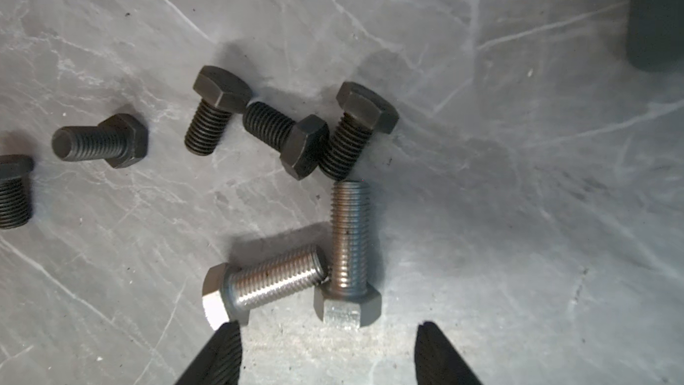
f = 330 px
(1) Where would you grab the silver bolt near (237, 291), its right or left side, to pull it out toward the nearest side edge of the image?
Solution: left
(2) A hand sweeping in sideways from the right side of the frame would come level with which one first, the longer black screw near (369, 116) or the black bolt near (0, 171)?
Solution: the longer black screw
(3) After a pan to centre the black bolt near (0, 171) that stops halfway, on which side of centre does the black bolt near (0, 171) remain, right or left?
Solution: left
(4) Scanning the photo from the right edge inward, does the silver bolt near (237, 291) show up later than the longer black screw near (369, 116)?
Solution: yes
